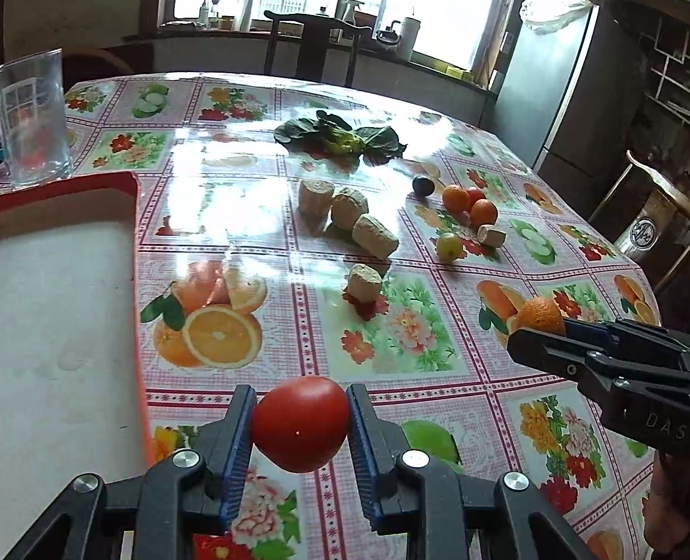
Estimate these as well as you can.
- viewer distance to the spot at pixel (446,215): 15.4 in
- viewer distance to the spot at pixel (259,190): 12.6 in
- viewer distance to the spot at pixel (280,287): 9.2 in
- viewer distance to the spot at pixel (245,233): 10.5 in
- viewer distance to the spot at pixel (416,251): 12.4 in
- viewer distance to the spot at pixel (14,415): 4.2 in
